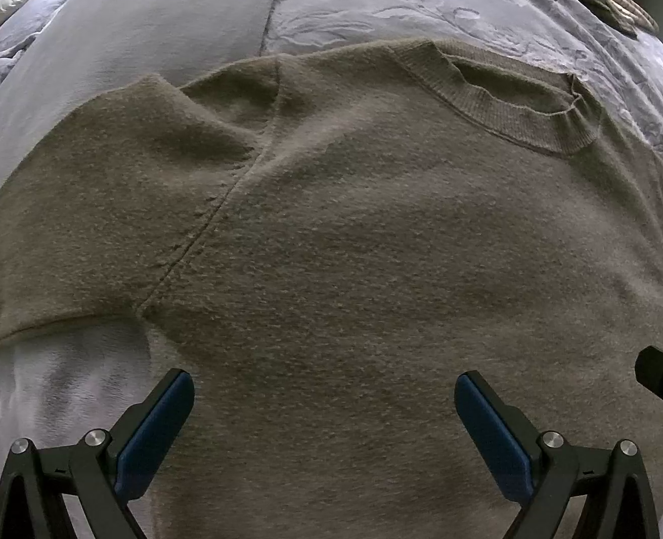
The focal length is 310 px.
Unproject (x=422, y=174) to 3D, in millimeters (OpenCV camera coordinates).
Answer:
(48, -50, 155)

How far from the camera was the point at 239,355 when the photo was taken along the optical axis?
115 millimetres

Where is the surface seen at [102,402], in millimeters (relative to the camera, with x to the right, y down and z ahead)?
(-105, 60, 105)

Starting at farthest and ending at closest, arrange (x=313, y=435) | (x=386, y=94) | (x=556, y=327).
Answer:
(x=386, y=94) > (x=556, y=327) > (x=313, y=435)

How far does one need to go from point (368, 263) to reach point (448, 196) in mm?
61

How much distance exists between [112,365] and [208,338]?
2.12 inches

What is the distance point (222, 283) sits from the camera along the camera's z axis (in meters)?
0.123

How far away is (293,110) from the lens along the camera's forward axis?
0.523 ft

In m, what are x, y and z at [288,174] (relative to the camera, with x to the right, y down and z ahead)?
(-0.020, -0.045, 0.143)

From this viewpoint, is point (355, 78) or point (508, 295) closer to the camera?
point (508, 295)

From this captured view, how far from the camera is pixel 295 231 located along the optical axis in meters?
0.136

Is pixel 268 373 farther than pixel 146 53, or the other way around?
pixel 146 53

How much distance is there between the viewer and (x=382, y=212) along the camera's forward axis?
0.145 metres

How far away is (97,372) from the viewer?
0.110 meters

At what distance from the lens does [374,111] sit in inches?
6.50

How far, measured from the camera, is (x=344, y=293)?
129 mm

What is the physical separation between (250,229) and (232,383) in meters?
0.066

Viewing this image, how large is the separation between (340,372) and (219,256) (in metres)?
0.069

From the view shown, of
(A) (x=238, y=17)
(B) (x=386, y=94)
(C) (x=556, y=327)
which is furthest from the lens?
(A) (x=238, y=17)

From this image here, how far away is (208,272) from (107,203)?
0.071 meters

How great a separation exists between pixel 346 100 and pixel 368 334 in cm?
13.2

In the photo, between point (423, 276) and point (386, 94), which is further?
point (386, 94)

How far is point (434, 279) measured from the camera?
0.448 feet
